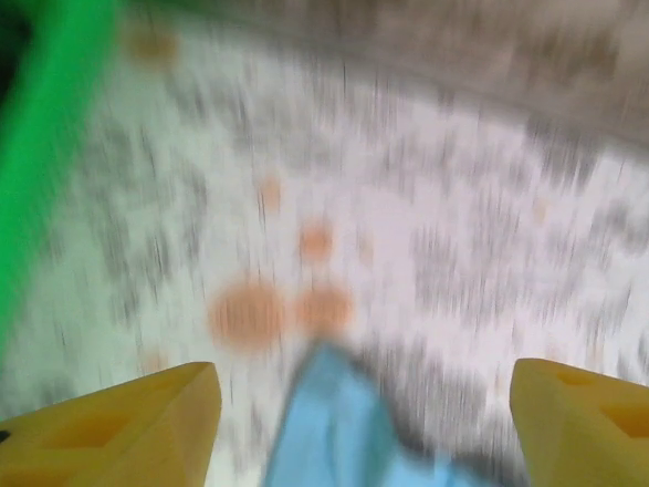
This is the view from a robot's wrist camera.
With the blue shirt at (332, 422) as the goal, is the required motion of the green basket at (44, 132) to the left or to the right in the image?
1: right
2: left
1
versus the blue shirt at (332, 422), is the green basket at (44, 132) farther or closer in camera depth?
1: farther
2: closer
2
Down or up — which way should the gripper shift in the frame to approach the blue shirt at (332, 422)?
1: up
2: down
2
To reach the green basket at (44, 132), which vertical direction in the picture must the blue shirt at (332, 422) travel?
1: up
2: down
1
